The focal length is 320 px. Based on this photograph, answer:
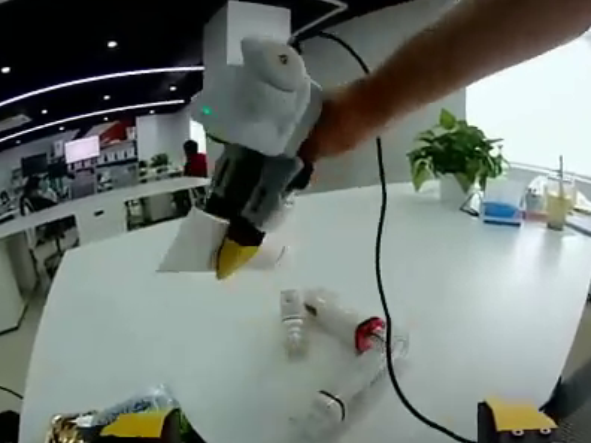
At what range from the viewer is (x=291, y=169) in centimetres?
23.2

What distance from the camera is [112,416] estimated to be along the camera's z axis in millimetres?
236

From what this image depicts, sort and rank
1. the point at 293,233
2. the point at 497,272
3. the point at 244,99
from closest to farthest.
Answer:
the point at 244,99 → the point at 497,272 → the point at 293,233

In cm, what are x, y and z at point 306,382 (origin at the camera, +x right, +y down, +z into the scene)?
(0.9, 16.3, 29.1)

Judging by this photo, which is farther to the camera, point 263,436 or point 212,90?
point 263,436

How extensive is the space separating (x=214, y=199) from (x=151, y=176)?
4.850m

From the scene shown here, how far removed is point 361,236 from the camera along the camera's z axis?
2.496ft

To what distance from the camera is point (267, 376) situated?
304 mm

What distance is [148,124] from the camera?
5619 mm

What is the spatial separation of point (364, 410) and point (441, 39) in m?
0.318

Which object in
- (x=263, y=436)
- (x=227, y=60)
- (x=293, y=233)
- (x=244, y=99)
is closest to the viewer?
(x=244, y=99)

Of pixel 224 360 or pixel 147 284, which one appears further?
pixel 147 284

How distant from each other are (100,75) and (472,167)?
17.032 ft

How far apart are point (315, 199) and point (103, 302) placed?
3.130 feet

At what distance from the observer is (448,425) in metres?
0.209

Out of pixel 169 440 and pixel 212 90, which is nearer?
pixel 169 440

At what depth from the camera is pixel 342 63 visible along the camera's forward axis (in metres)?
3.160

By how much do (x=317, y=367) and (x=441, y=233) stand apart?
58.9cm

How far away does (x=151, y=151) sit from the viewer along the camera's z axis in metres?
5.632

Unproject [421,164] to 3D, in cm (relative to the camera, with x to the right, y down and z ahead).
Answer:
(50.0, -24.0, 118.9)

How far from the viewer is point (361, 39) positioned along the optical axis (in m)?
2.906

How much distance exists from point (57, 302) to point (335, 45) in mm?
3580

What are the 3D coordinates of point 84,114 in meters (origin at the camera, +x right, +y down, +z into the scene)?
(-4.210, -2.278, 5.003)
